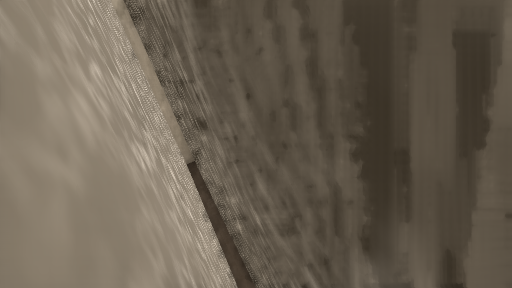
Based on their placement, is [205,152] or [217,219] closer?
[205,152]

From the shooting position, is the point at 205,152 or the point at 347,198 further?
the point at 205,152

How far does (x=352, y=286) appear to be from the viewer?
14.5 cm

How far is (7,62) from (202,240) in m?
0.66

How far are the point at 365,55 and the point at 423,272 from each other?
65mm

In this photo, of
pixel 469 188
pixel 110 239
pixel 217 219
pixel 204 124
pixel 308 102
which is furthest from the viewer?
pixel 217 219

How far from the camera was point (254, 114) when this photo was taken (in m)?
0.18

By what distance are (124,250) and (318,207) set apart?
0.11 metres

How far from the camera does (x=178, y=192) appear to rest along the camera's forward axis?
26.05 inches

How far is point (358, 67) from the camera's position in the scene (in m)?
0.07

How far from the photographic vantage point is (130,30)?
2.62 m

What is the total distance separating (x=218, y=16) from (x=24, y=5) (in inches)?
4.92

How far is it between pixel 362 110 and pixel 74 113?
0.581 feet

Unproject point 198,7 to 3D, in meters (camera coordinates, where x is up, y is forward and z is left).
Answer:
(0.093, 0.197, 0.039)

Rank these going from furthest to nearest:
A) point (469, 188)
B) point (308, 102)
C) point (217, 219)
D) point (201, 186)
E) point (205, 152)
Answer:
point (201, 186)
point (217, 219)
point (205, 152)
point (308, 102)
point (469, 188)

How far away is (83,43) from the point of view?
32.0 centimetres

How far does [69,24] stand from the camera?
0.29 metres

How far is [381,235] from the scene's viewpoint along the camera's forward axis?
0.319 feet

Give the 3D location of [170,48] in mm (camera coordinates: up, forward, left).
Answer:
(162, 489, 145)

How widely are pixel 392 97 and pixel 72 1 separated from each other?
1.471 ft

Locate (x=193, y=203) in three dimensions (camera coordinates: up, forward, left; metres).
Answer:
(-0.224, 1.081, 0.235)

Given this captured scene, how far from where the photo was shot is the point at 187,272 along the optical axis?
322mm
